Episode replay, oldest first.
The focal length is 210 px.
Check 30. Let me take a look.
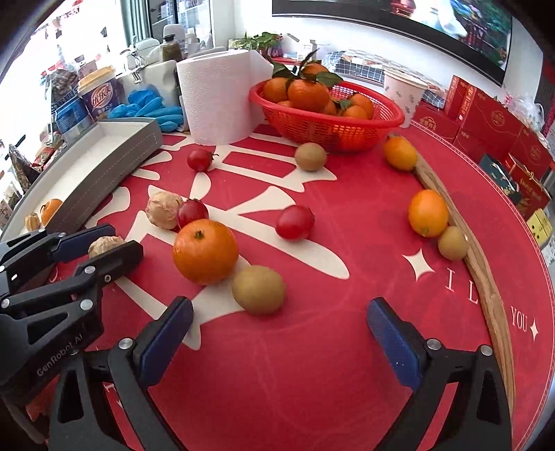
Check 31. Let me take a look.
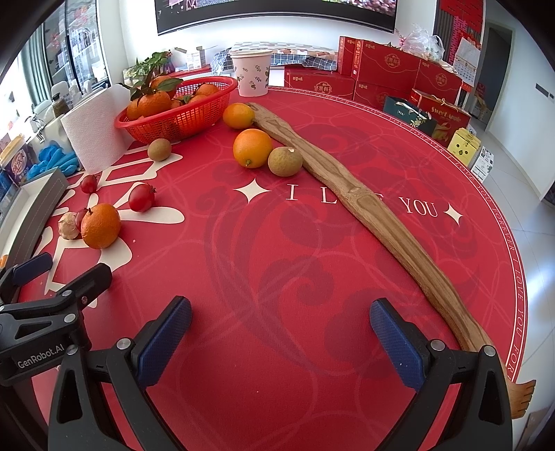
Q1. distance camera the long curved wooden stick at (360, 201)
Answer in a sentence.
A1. The long curved wooden stick at (360, 201) sits about 149mm away.

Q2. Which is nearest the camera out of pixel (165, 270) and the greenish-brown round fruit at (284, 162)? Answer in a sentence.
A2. That's pixel (165, 270).

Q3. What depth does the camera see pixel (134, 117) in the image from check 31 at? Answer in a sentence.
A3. Its depth is about 200mm.

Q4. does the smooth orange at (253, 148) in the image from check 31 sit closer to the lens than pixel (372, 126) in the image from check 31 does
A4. yes

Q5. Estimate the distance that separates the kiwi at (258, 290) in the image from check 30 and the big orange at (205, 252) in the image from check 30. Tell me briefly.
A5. roughly 32mm

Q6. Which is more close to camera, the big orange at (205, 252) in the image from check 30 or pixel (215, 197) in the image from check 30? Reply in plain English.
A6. The big orange at (205, 252) in the image from check 30, it seems.

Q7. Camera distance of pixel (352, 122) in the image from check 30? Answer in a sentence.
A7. That's 142mm.

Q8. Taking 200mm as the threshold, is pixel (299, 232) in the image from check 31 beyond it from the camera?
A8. no

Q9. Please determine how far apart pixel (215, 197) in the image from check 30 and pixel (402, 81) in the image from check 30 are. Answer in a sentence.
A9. I get 289mm.

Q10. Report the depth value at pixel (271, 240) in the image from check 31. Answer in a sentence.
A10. It's 138mm away.

